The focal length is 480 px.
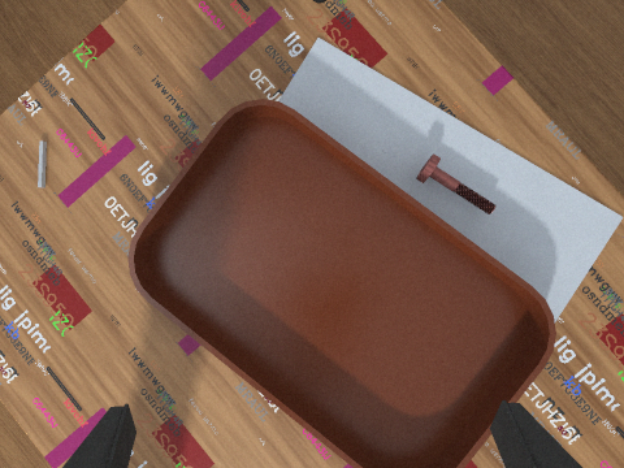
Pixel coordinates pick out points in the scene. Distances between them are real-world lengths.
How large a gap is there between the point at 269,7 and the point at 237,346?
0.294 metres

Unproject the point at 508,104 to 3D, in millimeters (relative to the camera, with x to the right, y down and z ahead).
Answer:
(163, -107, 406)

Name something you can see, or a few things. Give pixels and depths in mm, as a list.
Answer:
- bolt [453, 185]: 387 mm
- tray [339, 294]: 401 mm

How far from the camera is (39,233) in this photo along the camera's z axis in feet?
1.359

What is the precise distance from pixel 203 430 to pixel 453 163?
1.020 ft

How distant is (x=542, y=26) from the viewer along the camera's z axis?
3.387 feet

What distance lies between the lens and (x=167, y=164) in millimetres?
412

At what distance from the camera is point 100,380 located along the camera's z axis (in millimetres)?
409

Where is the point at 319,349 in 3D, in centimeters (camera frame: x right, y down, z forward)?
(0.5, 9.6, 40.0)

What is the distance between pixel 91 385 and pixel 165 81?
27.6 cm

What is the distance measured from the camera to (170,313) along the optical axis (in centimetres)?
37.1

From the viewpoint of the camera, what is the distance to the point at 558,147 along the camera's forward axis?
40.4cm

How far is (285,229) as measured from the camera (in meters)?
0.403

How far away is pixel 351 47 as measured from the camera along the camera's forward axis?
1.347 feet

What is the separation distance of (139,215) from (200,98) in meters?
0.116
